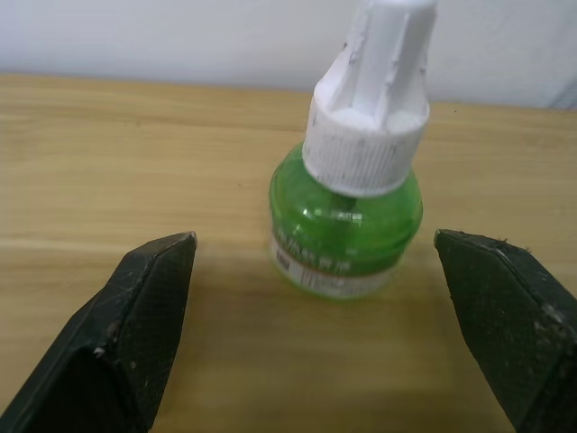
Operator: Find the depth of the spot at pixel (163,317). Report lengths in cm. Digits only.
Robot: 7.4
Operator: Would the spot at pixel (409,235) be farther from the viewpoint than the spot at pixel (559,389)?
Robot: Yep
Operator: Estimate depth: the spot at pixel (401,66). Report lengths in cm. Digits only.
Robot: 6.1
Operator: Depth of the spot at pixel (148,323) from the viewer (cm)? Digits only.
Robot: 6.7
